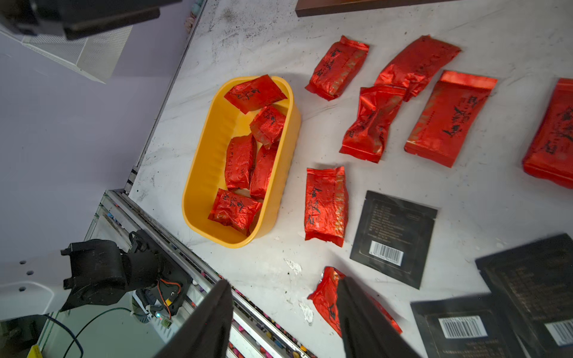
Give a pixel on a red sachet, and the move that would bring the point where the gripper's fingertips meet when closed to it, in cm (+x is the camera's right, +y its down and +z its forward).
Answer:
(325,297), offset (5.3, 9.3, 15.7)

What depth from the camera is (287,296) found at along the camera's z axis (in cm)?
29.3

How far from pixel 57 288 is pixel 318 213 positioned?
356mm

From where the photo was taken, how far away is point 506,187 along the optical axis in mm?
217

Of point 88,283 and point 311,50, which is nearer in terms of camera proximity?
point 88,283

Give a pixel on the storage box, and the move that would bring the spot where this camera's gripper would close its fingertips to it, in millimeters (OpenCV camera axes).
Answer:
(210, 149), offset (-131, -94, 269)

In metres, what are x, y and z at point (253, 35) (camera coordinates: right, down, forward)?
(-0.063, -0.284, 0.440)

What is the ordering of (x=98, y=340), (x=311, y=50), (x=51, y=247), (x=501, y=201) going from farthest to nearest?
(x=51, y=247) > (x=98, y=340) > (x=311, y=50) > (x=501, y=201)

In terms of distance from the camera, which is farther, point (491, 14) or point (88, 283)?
point (88, 283)

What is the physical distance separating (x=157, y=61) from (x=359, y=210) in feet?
2.09

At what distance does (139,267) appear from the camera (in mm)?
367

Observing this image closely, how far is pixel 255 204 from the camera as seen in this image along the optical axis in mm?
323

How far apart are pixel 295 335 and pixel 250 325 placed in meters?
0.08

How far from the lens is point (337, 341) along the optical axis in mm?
255

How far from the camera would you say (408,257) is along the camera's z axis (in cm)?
23.9

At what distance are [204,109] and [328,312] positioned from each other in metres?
0.44

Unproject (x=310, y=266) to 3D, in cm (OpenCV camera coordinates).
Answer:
(4.0, 12.3, 28.8)

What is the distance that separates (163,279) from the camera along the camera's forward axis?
0.39m

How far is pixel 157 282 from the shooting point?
39.4 centimetres
